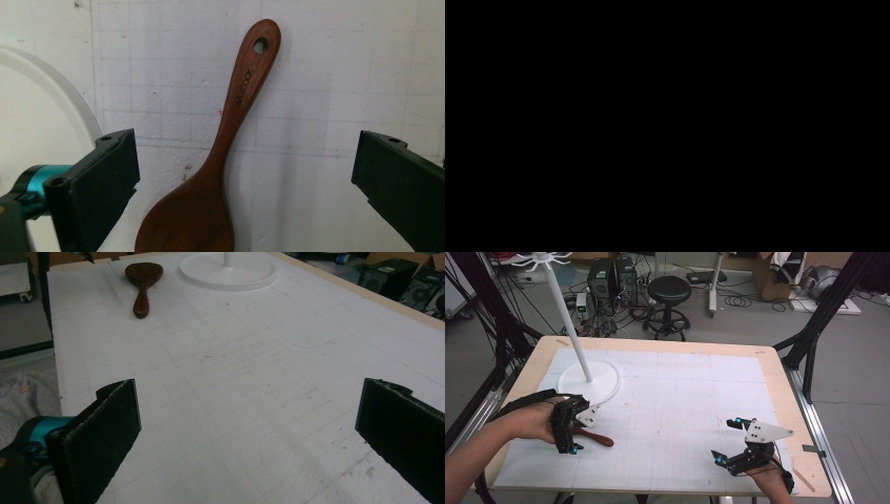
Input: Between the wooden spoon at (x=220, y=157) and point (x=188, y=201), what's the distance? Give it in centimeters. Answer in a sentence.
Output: I get 4.1cm.
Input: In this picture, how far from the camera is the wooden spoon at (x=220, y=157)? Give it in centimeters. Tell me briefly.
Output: Approximately 15.6cm.
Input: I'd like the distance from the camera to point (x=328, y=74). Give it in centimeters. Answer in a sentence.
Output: I'd estimate 15.2cm.
